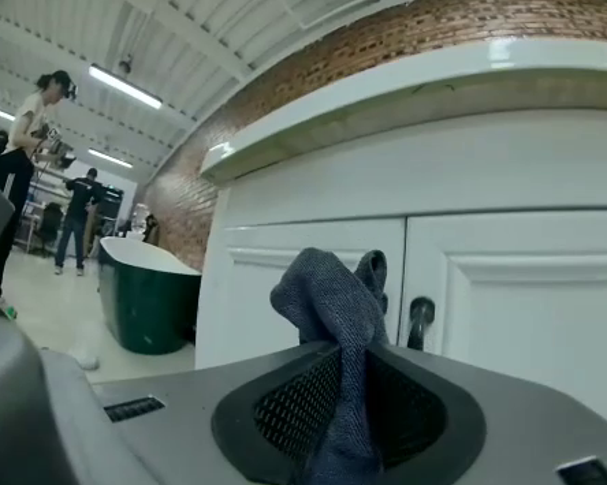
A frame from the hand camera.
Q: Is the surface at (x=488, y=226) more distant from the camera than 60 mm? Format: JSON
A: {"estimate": true}
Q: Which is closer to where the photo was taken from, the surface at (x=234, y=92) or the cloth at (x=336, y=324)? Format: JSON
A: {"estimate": "cloth at (x=336, y=324)"}
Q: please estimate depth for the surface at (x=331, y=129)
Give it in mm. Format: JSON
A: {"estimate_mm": 203}
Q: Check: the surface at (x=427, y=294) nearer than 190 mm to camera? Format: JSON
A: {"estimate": true}
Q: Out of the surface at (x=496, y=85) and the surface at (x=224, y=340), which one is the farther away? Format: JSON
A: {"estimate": "surface at (x=224, y=340)"}
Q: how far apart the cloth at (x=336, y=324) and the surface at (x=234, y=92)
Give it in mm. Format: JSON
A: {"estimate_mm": 3119}
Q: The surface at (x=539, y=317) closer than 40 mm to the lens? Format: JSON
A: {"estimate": false}
